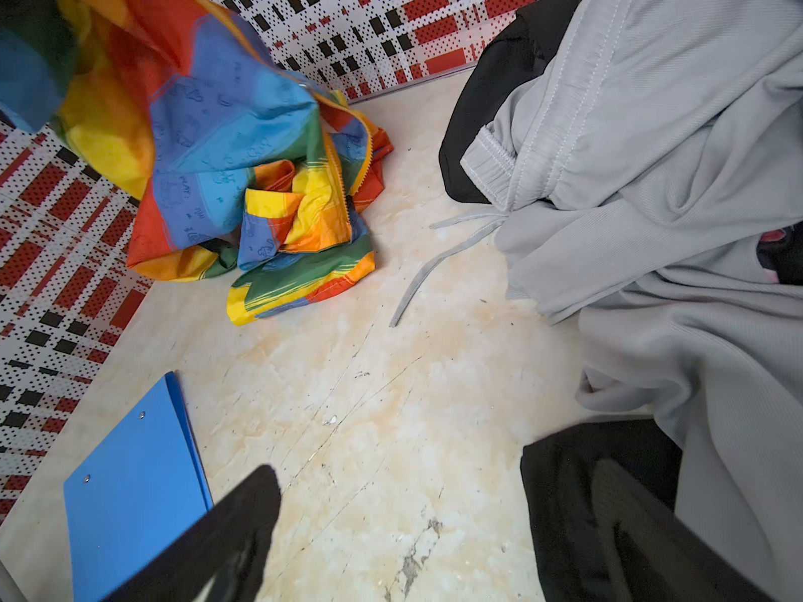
[INFO] range to the black garment located at [519, 53] (centimetres): 32.9
[INFO] range to the cloth located at [559, 458] (centimetres): 20.8
[INFO] the cloth located at [559, 458] lateral side: right
[INFO] L/R of the black garment located at [519, 53] w.r.t. gripper: right
[INFO] up/down move to align with the black garment located at [519, 53] (tool frame) (centimetres; positive means up): +13.6
